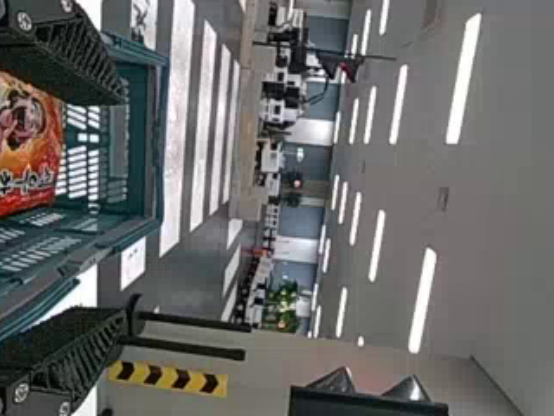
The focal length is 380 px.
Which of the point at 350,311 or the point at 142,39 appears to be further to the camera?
the point at 350,311

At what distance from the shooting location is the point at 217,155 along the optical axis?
16.834ft

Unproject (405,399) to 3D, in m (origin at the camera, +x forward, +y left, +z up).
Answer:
(1.736, -0.588, -0.877)

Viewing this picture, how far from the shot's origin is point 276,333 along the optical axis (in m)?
3.212

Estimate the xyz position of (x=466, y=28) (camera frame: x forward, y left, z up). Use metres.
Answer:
(3.958, -1.972, 1.872)

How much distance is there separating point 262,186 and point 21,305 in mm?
9479

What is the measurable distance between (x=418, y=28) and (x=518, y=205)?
13.087 ft

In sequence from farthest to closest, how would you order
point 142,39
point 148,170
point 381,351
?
1. point 381,351
2. point 142,39
3. point 148,170

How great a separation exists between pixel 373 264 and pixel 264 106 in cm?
462.1

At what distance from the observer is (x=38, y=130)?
376 millimetres

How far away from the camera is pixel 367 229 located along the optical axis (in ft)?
24.603

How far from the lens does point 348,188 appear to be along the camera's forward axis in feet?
33.349

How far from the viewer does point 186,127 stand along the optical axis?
354.2cm

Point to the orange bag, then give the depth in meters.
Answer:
(16, 144), 0.348 meters

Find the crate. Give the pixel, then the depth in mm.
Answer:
(154,137), 440 mm

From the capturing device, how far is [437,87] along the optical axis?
468.5 centimetres

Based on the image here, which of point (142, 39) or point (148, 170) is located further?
point (142, 39)

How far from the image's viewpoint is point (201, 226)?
4.688 m

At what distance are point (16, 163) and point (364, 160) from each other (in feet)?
28.566
